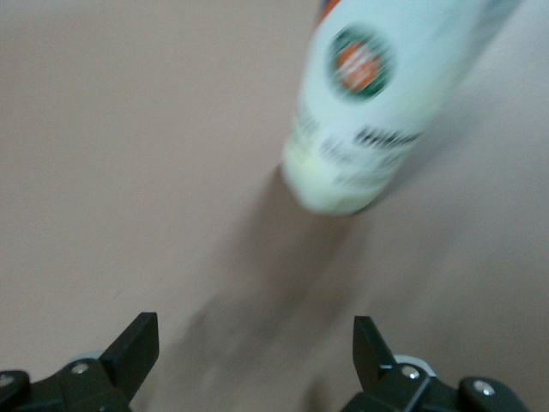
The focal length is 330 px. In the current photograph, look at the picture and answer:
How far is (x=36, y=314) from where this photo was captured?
18.1 centimetres

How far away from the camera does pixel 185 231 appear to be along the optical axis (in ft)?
0.708

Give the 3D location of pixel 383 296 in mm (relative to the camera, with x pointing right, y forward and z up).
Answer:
(68, 212, -56)

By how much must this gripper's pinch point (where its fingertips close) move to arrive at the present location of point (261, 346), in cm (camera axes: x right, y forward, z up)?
(0.1, 2.4, -1.5)

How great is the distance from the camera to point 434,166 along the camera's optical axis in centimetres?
27.1

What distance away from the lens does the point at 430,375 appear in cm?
10.5

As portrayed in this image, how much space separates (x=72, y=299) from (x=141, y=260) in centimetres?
4.1

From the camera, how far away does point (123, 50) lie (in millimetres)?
288

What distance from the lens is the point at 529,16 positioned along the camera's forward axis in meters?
0.409

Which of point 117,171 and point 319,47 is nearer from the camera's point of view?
point 319,47

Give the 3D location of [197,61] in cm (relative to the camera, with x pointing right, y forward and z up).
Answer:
(-7.0, 29.3, 13.1)

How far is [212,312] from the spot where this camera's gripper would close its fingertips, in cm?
4.0

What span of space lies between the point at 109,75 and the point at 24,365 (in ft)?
0.707

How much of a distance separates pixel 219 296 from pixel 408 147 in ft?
0.447

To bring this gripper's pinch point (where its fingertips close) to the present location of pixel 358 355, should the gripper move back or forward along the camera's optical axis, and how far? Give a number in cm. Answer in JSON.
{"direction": "back", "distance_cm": 2.2}

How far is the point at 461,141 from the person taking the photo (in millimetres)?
289

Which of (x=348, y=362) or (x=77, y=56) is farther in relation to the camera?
(x=77, y=56)

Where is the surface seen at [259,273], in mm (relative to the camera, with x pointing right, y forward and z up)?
(-11, 209, -40)

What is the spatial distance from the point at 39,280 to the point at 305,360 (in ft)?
0.523

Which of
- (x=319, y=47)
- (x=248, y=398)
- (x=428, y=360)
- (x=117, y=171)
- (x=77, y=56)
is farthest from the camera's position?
(x=77, y=56)

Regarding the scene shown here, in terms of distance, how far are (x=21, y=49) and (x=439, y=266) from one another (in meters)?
0.367

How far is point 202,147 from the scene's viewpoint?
249mm

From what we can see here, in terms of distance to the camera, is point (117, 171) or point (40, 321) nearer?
point (40, 321)

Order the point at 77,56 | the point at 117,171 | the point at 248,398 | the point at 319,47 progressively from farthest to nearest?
the point at 77,56 → the point at 117,171 → the point at 248,398 → the point at 319,47

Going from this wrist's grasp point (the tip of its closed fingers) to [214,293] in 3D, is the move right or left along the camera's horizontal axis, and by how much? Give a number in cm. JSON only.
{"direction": "left", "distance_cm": 2.8}

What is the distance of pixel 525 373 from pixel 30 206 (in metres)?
0.324

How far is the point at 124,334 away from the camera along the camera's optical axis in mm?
128
